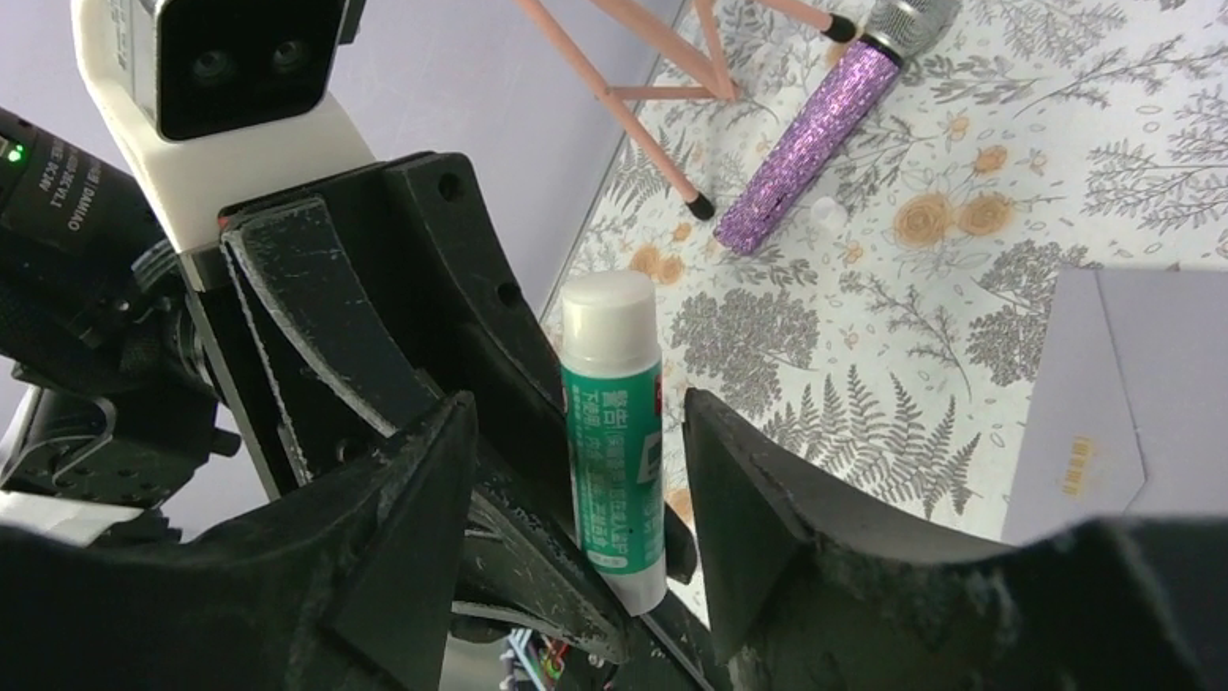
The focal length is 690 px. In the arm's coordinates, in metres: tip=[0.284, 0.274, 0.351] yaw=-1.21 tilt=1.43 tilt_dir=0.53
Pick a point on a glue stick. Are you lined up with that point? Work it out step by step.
Glue stick: at (612, 440)
Spot straight below the gripper: (1101, 552)
Error right in the image ~ 0.014 m, after correcting for the viewing angle (in raw pixels, the point is left of the landing spot)
Error up in the image ~ -0.012 m, after correcting for the viewing angle (in raw pixels, the point is above the landing spot)
Image right, in the arm's axes = (cos(yaw), sin(yaw)) = (cos(-1.21), sin(-1.21)) = (0.353, -0.936)
Image up, in the arm's axes = (-sin(yaw), cos(yaw)) = (0.936, 0.353)
Move = error right * image right + error up * image up = 0.014 * (0.353, -0.936) + (-0.012) * (0.936, 0.353) = (-0.006, -0.017) m
New position = tip + move = (0.284, 0.274) + (-0.006, -0.017) = (0.278, 0.257) m
Length of the move = sqrt((-0.006)**2 + (-0.017)**2) = 0.018 m
Lined up (within 0.02 m)? 0.018 < 0.02, so yes
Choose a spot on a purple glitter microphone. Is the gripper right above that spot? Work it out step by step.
Purple glitter microphone: at (830, 106)
Spot straight below the gripper: (1101, 552)
Error right in the image ~ -0.067 m
Error up in the image ~ 0.327 m
Image right, in the arm's axes = (cos(yaw), sin(yaw)) = (cos(-1.21), sin(-1.21)) = (0.353, -0.936)
Image up, in the arm's axes = (-sin(yaw), cos(yaw)) = (0.936, 0.353)
Move = error right * image right + error up * image up = -0.067 * (0.353, -0.936) + 0.327 * (0.936, 0.353) = (0.282, 0.178) m
New position = tip + move = (0.284, 0.274) + (0.282, 0.178) = (0.566, 0.452) m
Length of the move = sqrt(0.282**2 + 0.178**2) = 0.333 m
Lined up (within 0.02 m)? 0.333 >= 0.02, so no
